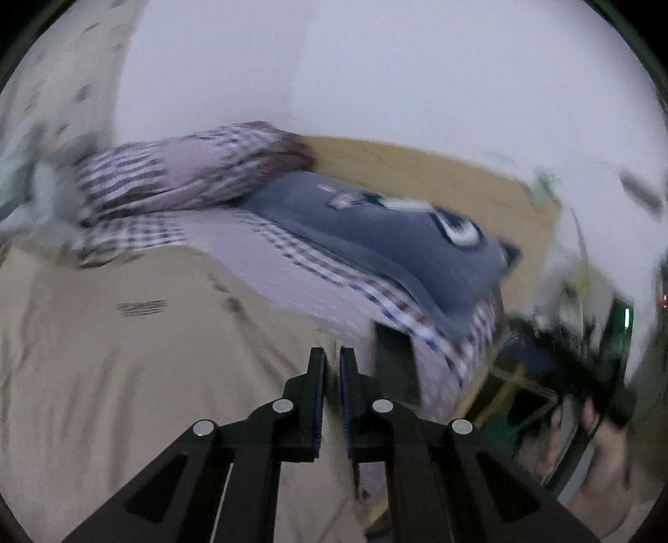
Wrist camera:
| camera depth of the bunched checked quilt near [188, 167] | 0.73 metres |
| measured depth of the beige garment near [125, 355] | 0.23 metres |
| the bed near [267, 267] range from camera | 0.57 metres |
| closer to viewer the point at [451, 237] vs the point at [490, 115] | the point at [451, 237] |
